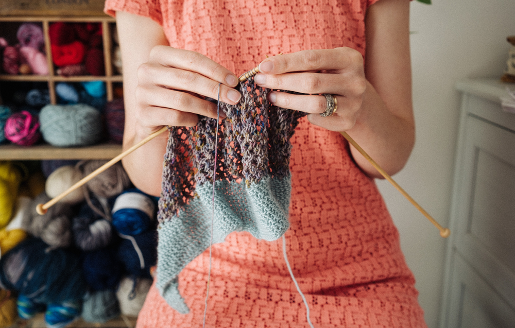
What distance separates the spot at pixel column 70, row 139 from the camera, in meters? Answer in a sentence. Relative to the camera, the spot at pixel column 70, row 139 sits at a depth of 0.842 metres.
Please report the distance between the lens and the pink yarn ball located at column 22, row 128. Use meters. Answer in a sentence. The range from the camera to the pink yarn ball located at column 22, row 128 is 0.839 metres.
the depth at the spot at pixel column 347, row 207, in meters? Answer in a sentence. The depth of the spot at pixel column 347, row 207 is 0.564 metres.
